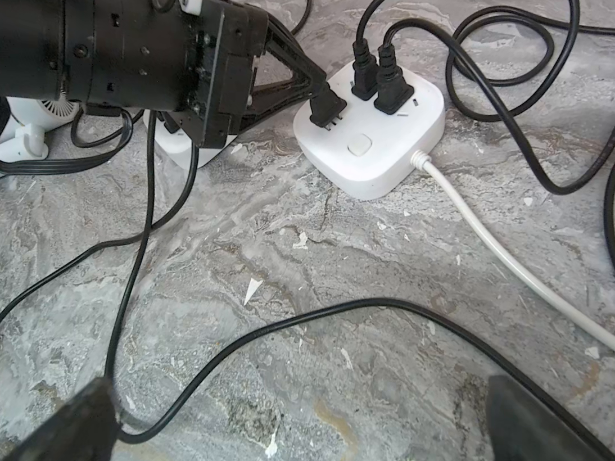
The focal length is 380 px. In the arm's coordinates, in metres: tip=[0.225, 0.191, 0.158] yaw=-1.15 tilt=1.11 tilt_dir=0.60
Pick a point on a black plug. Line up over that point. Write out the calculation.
Black plug: at (363, 89)
Where the gripper would land: (395, 437)
Offset right in the picture ≈ 0.011 m (measured parallel to the ground, though from here the point appears left of the landing spot)
Offset up in the picture ≈ 0.212 m
Picture right, in the arm's axes = (cos(yaw), sin(yaw)) = (cos(-1.15), sin(-1.15)) = (0.408, -0.913)
Picture up, in the arm's axes = (-sin(yaw), cos(yaw)) = (0.913, 0.408)
Move = offset right × picture right + offset up × picture up = 0.011 × (0.408, -0.913) + 0.212 × (0.913, 0.408) = (0.198, 0.076) m
New position = tip + move = (0.225, 0.191) + (0.198, 0.076) = (0.423, 0.267) m
Length of the move = √(0.198² + 0.076²) = 0.212 m
Lined up before the move (within 0.02 m)? 0.212 ≥ 0.02, so no
